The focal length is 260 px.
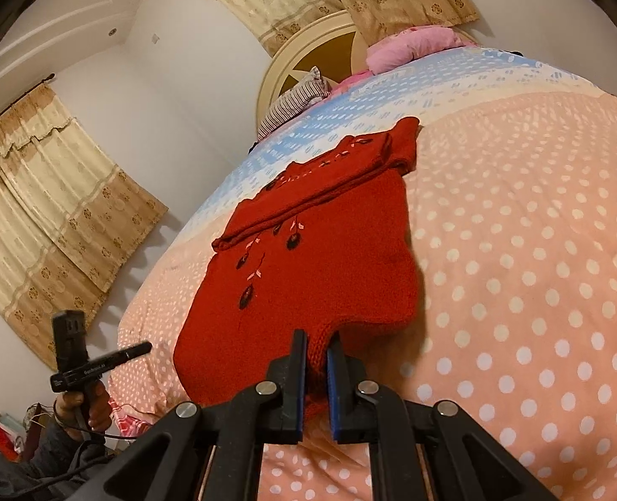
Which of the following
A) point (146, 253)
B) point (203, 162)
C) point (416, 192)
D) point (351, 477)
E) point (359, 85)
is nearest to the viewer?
point (351, 477)

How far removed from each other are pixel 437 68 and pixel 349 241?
807mm

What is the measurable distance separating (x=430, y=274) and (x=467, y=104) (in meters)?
0.353

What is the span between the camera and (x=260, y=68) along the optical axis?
172.0 centimetres

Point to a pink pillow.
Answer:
[410,47]

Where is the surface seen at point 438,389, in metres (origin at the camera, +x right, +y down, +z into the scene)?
(0.072, 0.075, 0.114)

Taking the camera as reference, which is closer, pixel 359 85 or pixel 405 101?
pixel 405 101

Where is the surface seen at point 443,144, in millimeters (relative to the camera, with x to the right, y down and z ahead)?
(170, -138, 278)

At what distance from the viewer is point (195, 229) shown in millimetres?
918

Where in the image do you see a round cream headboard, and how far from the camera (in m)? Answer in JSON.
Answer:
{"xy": [309, 50], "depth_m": 1.476}

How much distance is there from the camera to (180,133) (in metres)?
2.099

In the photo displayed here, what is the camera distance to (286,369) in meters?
0.087

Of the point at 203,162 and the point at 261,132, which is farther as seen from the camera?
the point at 203,162

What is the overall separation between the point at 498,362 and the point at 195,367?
0.312m

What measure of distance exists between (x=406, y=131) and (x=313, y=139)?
0.437 metres

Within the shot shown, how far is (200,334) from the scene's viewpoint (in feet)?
1.025

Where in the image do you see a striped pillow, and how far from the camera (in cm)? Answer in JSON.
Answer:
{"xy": [292, 101], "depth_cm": 159.6}

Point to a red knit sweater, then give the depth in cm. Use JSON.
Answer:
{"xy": [331, 266], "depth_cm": 23.2}

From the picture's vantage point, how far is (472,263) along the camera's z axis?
14.5cm

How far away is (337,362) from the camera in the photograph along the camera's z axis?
0.089 metres

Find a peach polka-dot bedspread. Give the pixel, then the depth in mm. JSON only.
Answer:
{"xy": [520, 274], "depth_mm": 116}

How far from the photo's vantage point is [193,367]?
280mm
